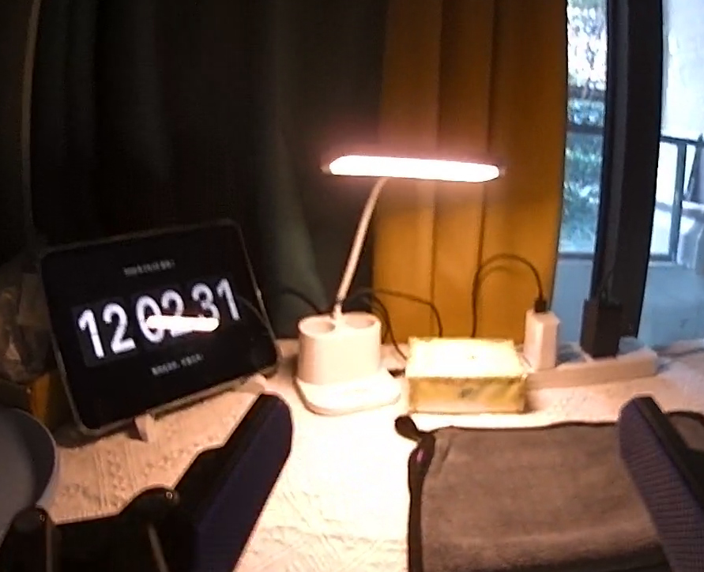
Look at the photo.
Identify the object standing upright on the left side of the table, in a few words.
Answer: A tablet showing a clock
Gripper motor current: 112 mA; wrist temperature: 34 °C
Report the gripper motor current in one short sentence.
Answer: The gripper motor current is 112 mA.
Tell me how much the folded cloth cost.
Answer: Can't tell from a photo.
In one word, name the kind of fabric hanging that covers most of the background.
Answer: Curtains
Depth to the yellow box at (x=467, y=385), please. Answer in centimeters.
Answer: 47.0
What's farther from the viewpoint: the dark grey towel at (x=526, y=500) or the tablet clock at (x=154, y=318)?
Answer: tablet clock
